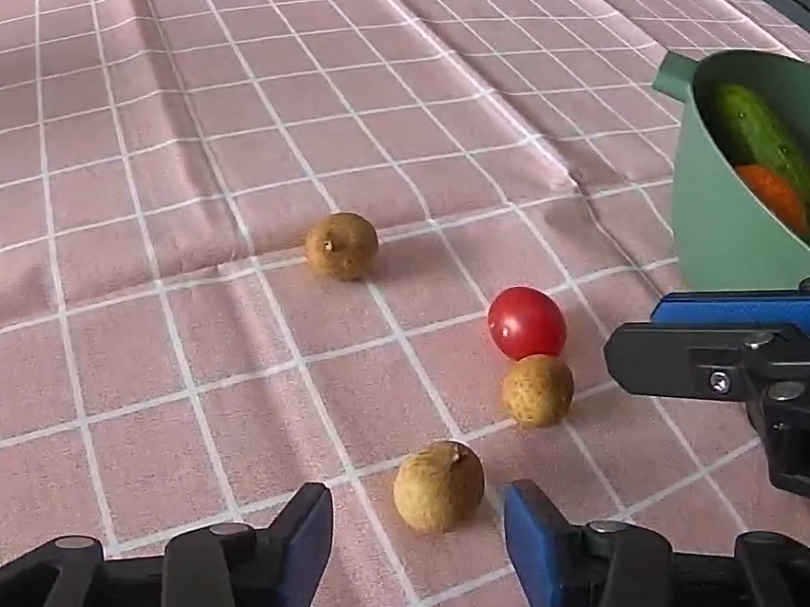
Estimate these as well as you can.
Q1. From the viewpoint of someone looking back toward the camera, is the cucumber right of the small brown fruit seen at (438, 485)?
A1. no

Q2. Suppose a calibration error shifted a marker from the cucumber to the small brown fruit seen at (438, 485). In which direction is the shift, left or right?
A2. left

